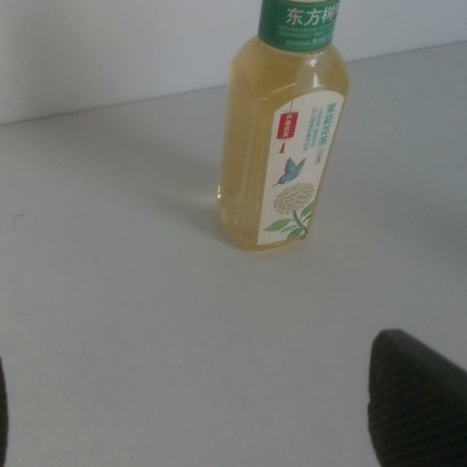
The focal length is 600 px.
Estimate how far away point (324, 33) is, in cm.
31.4
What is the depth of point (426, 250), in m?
0.42
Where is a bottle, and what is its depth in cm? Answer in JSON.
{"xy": [289, 84], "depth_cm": 32.6}
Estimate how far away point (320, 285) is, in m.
0.40
